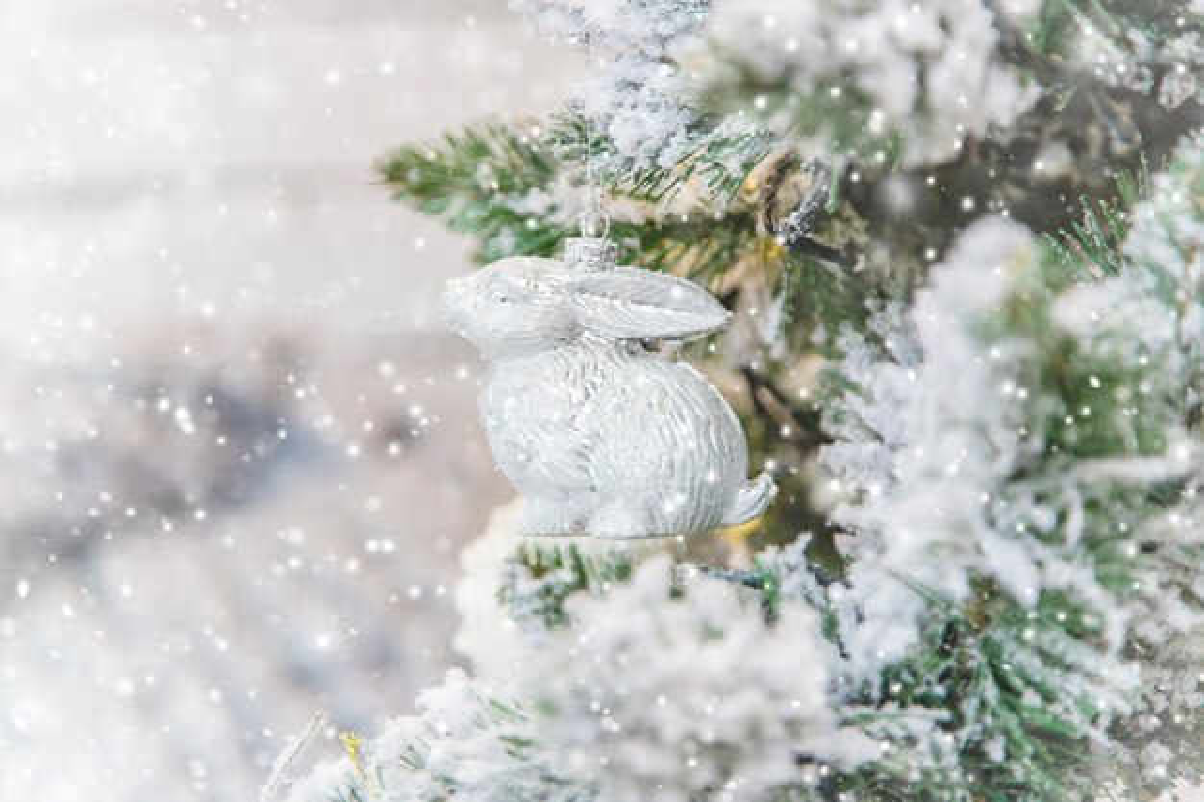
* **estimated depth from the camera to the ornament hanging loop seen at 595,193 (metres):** 0.52
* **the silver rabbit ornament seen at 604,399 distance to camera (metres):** 0.47
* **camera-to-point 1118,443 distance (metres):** 0.42
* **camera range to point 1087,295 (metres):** 0.43
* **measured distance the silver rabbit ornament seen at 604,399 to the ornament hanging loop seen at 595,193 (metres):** 0.07
